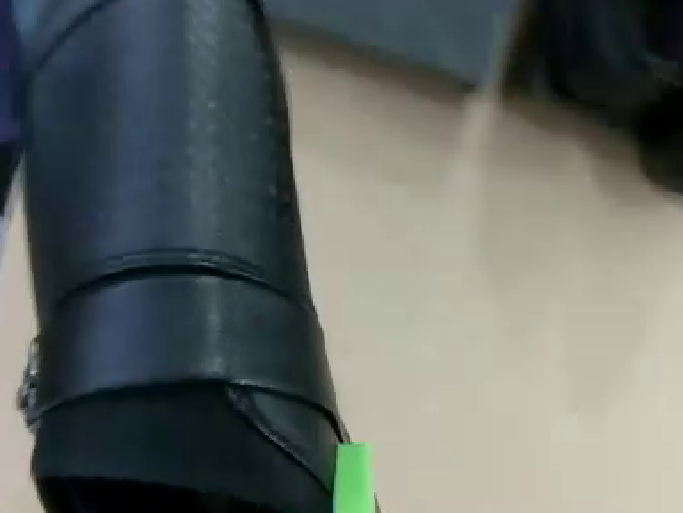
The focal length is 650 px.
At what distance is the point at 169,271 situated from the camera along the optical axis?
0.119 meters

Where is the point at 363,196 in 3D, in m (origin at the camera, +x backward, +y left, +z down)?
(-0.452, -0.016, -0.042)

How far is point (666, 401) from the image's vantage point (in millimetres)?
466

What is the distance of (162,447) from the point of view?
10.7cm

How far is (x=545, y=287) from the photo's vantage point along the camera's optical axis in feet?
1.517

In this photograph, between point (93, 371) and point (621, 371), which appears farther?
point (621, 371)

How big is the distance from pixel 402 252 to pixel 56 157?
1.103 feet

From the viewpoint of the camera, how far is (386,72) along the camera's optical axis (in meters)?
0.464

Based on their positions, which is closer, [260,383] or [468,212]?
[260,383]

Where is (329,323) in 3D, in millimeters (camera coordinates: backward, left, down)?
(-439, 8, 45)

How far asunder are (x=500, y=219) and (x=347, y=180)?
11.5 cm

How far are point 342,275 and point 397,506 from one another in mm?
168

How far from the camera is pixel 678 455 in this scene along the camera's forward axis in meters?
0.463

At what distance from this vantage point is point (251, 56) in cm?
14.3

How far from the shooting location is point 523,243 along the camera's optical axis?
1.522 feet

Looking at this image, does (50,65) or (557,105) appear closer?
(50,65)

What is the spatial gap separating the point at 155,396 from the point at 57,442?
22 millimetres
